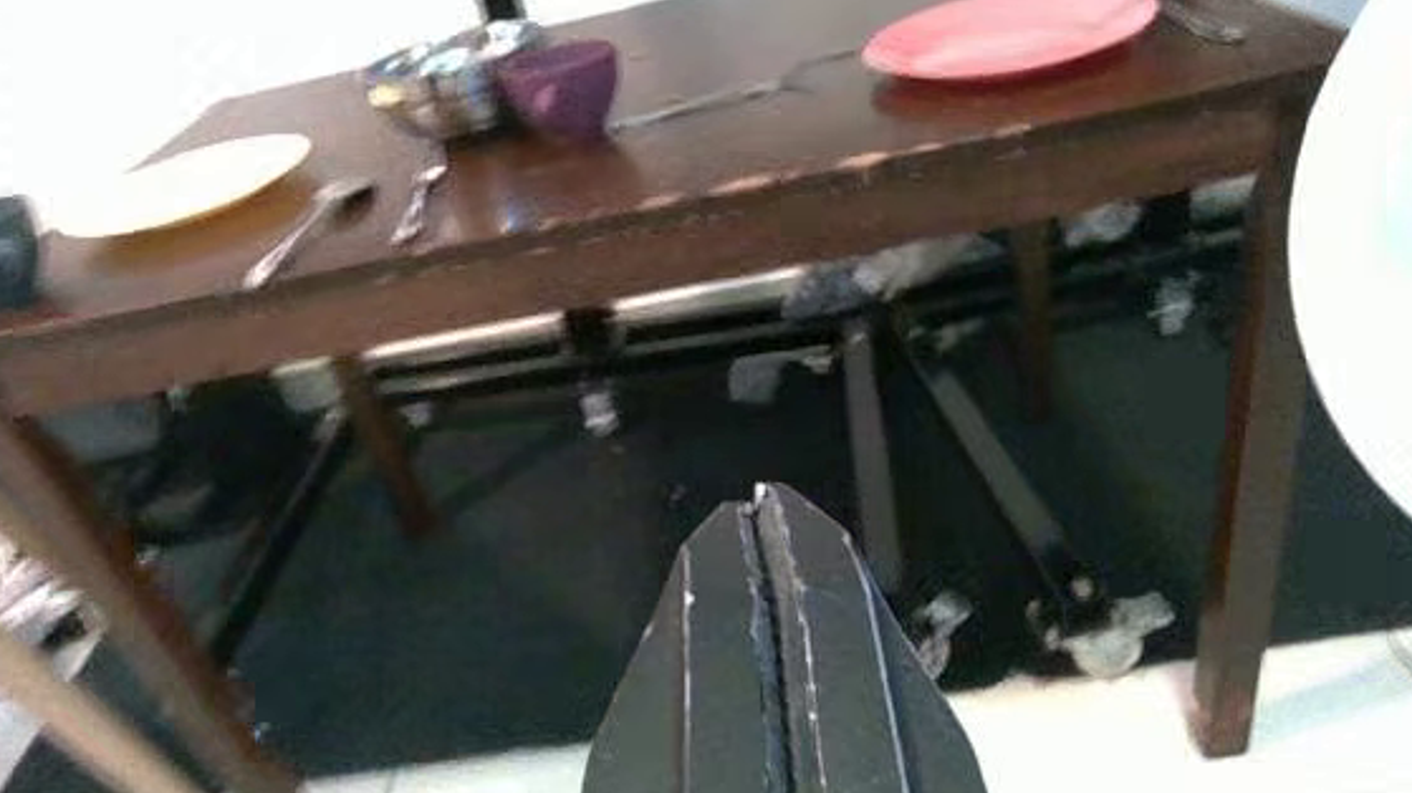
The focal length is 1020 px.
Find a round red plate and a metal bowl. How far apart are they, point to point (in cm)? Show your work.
Round red plate: pixel (1011, 31), depth ≈ 75.4 cm
Metal bowl: pixel (438, 79), depth ≈ 82.2 cm
Difference across the image ≈ 44.2 cm
Depth difference = 82.2 − 75.4 = 6.8 cm
Straight-line distance = √(difference across the image² + depth difference²) = √(44.2² + 6.8²) = 44.7 cm
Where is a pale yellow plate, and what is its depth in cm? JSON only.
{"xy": [173, 183], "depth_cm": 87.8}
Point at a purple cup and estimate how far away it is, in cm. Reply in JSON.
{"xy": [562, 89], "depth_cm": 74.6}
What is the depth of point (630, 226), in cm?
64.2
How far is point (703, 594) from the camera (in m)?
0.089
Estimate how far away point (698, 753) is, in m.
0.073
